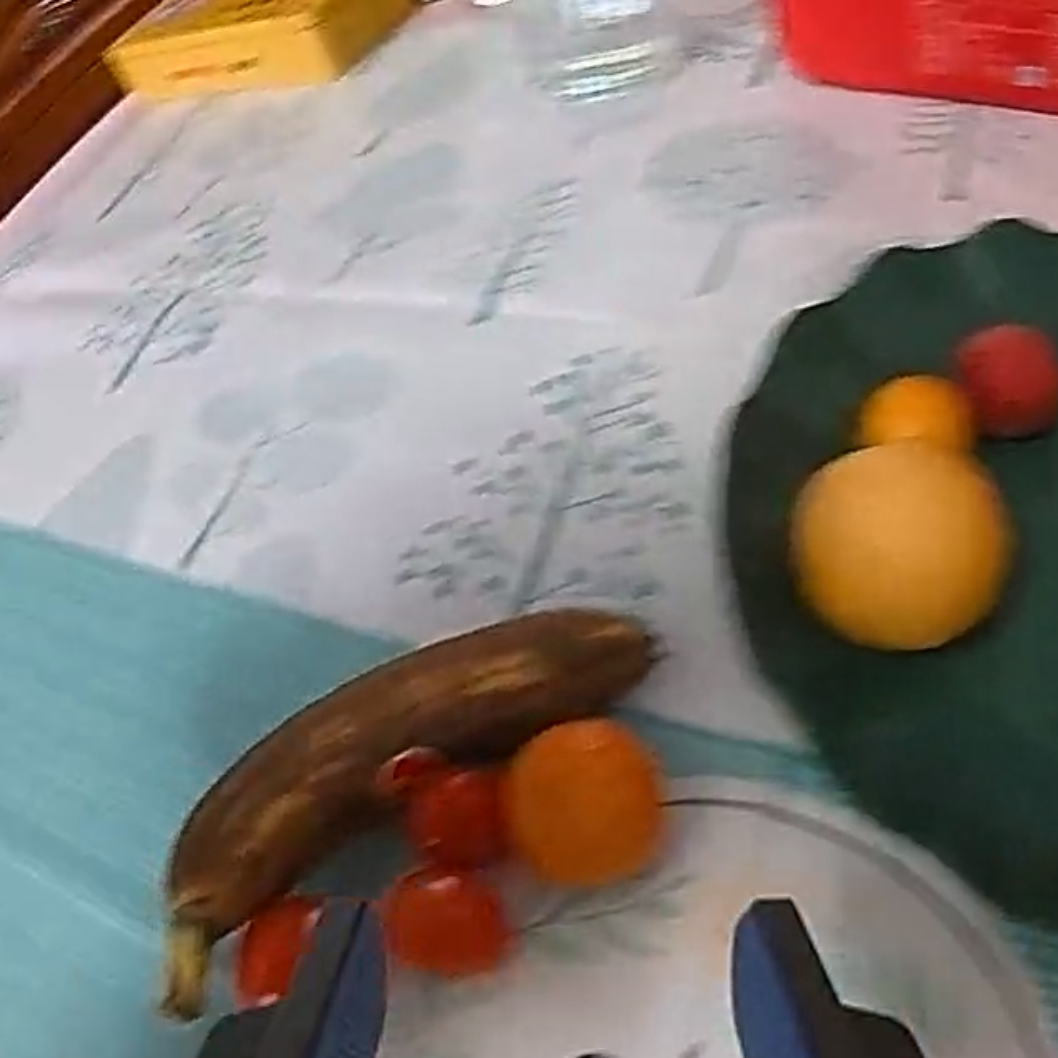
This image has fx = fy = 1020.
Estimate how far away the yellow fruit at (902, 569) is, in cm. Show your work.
Real size ≈ 5.0 cm
Opposite edges: (902, 444), (902, 648)
Size in pixels = 648 - 444 = 204 px
Distance = focal length · real size / size in pixels = 1020 · 5.0 / 204 = 25.0 cm
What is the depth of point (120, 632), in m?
0.335
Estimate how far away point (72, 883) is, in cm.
29.0
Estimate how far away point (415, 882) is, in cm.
24.4
